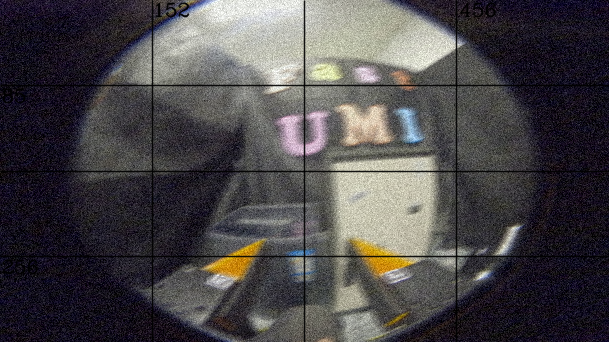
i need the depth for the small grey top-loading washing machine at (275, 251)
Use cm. 15.4
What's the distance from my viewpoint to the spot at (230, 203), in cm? 38.2
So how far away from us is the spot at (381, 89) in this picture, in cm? 36.4
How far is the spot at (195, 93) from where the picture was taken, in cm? 31.1
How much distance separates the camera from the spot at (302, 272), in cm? 15.8
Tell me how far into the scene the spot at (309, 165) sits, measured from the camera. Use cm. 39.6
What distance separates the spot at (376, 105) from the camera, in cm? 36.9
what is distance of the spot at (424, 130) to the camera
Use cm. 35.7
